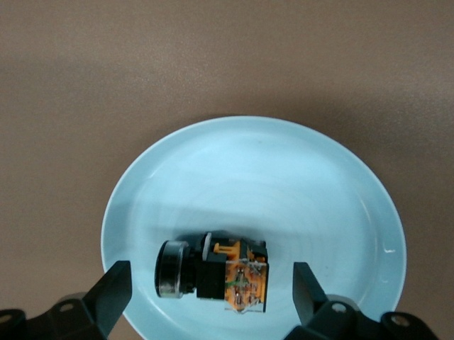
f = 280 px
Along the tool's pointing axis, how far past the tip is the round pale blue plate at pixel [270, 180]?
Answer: Around 0.009 meters forward.
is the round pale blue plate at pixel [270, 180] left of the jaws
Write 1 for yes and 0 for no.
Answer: 0
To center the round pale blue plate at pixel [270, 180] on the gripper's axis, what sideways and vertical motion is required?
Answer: The gripper should go 0.036 meters right and 0.057 meters up.
